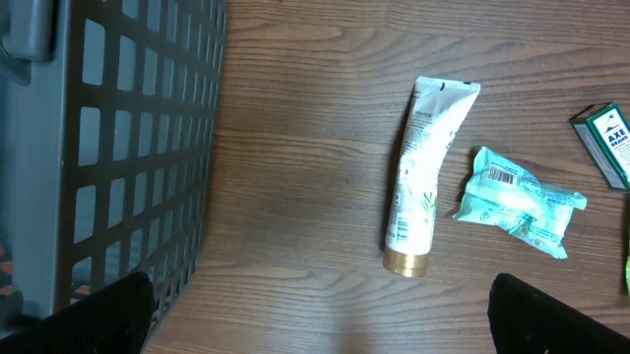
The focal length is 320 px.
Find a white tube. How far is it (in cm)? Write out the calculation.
Pixel: (443, 101)
Edge pixels: (405, 274), (448, 80)
Size in the image = sqrt((448 - 405)**2 + (274 - 80)**2) = 199 px
Actual size ~ 20.3 cm
Depth = focal length * actual size / size in the image = 320 * 20.3 / 199 = 32.6 cm
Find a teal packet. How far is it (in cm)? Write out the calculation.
Pixel: (519, 205)
Edge pixels: (511, 234), (533, 176)
Size in the image = sqrt((533 - 511)**2 + (234 - 176)**2) = 62 px
Actual size ~ 6.5 cm
Depth = focal length * actual size / size in the image = 320 * 6.5 / 62 = 33.5 cm
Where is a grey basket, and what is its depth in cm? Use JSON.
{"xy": [108, 126], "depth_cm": 15.4}
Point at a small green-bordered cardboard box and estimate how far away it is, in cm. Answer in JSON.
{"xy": [600, 124], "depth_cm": 32.0}
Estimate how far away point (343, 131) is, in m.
0.365
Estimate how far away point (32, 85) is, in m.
0.117
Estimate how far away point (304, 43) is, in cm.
35.4
